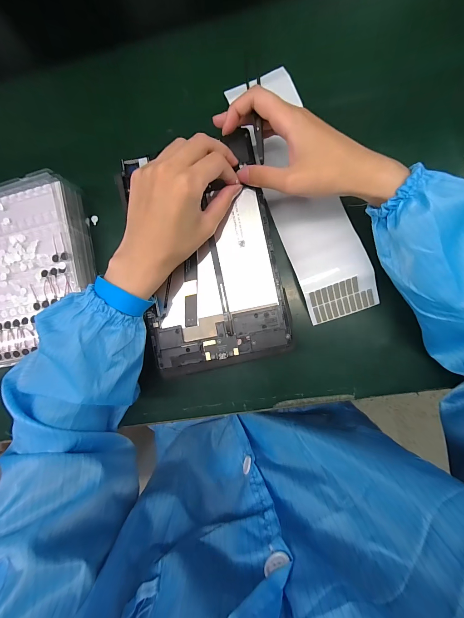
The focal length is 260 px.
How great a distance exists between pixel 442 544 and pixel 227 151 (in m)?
0.348

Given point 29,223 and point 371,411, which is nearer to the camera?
point 29,223

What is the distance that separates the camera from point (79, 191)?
0.345 m

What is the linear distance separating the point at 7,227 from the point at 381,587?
0.498 m

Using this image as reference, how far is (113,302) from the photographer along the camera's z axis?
248mm

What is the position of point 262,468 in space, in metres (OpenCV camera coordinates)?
(0.034, 0.181, 0.295)

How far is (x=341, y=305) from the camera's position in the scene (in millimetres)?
308

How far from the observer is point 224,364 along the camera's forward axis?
286 millimetres

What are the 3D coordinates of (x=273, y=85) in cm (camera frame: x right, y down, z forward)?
(5.3, -28.4, 33.1)

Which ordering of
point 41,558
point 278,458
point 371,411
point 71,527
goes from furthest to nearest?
point 371,411 > point 278,458 > point 71,527 > point 41,558

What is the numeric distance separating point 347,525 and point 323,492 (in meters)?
0.031

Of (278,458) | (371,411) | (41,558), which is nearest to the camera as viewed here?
(41,558)

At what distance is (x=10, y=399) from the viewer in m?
0.272

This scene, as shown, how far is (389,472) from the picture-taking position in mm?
213

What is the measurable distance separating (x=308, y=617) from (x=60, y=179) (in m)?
0.455

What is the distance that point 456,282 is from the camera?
0.220 meters

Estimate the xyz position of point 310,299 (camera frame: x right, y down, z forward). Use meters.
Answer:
(0.092, -0.011, 0.304)

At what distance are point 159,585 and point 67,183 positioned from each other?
0.423m

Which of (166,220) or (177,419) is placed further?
(177,419)

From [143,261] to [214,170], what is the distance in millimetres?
103

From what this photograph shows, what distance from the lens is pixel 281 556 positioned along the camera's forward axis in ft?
0.645

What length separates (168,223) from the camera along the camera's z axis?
23.0cm

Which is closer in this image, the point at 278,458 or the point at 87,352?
the point at 87,352
